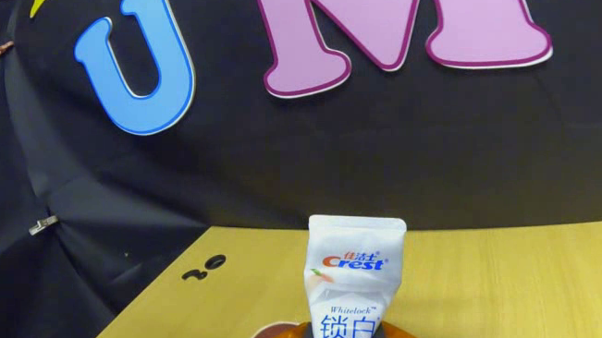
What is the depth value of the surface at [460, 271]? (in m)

Roughly 0.388 metres.

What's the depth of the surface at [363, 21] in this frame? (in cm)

Roughly 30.3 centimetres.

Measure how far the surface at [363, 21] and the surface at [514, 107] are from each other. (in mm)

Roughly 221 millimetres.

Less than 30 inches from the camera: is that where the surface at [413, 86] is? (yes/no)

Yes.

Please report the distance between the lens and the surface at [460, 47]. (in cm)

Roughly 28.2 centimetres.

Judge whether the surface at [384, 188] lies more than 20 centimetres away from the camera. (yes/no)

Yes.

